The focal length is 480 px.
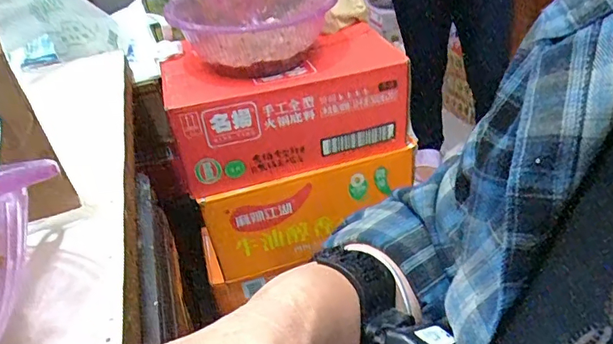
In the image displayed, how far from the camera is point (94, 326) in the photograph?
0.35 metres

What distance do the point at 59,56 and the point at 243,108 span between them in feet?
1.70

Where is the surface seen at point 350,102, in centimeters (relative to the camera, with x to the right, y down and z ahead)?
(7.7, -12.0, 84.3)

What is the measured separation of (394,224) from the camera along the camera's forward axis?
0.30m

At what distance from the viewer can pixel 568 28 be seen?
20.4 centimetres

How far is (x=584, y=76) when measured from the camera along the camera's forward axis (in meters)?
0.19

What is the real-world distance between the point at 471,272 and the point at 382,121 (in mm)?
694

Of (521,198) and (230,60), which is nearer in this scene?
(521,198)

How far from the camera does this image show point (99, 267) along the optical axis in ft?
1.34

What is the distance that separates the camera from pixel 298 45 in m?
0.83

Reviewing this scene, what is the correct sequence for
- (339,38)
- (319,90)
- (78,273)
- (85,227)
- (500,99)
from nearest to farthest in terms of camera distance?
(500,99) → (78,273) → (85,227) → (319,90) → (339,38)

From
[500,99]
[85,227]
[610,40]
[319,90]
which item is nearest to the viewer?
[610,40]

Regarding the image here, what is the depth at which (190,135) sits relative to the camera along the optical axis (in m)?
0.83

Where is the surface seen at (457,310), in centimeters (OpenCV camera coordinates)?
(7.1, 6.5, 22.8)

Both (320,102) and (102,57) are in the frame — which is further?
(102,57)

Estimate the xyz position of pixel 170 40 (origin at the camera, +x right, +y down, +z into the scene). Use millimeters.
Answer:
(-291, -281, 1037)

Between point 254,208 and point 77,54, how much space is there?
510mm

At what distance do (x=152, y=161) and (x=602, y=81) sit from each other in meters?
0.76

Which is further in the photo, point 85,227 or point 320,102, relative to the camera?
point 320,102

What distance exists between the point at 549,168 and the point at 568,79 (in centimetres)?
3.7

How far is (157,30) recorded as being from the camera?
1.05 m

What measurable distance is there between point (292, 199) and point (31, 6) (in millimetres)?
580

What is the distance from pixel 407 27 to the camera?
1.25 meters
